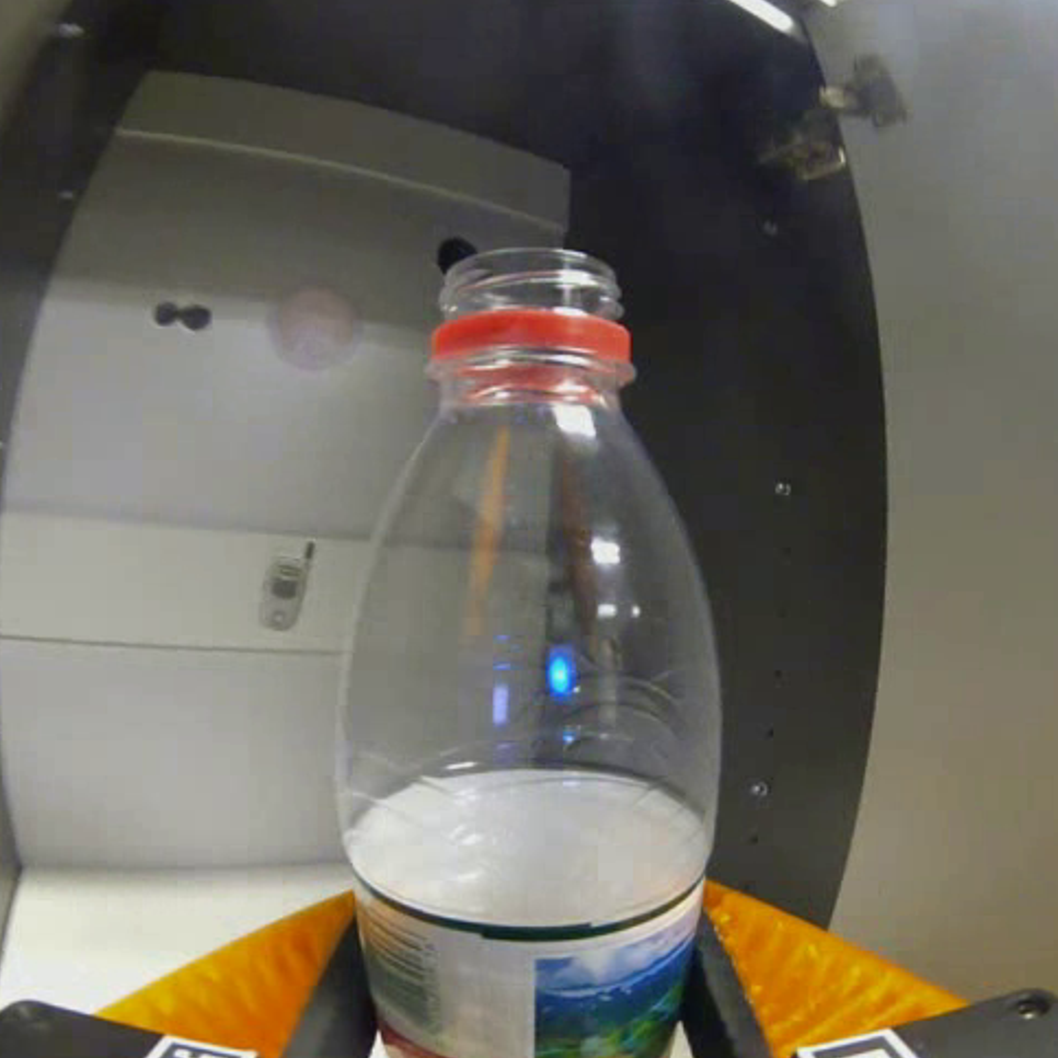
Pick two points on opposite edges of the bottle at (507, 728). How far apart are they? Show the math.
True size ≈ 5.7 cm
Opposite edges: (340, 728), (719, 728)
Size in pixels = 719 - 340 = 379 px
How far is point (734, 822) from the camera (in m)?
0.305
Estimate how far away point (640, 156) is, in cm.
41.3
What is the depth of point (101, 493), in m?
0.340
